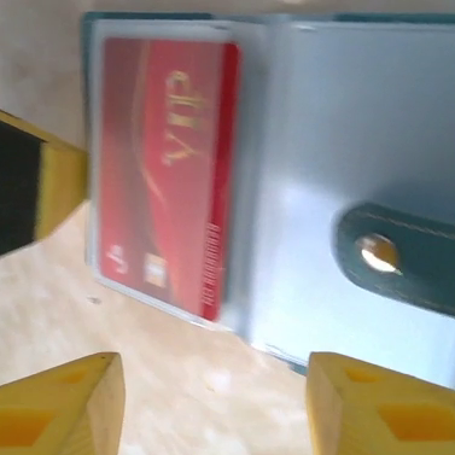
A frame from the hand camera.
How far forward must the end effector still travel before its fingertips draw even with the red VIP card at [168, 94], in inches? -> 3.0 in
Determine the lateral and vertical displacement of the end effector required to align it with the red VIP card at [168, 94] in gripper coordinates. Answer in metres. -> left 0.014 m, up 0.037 m
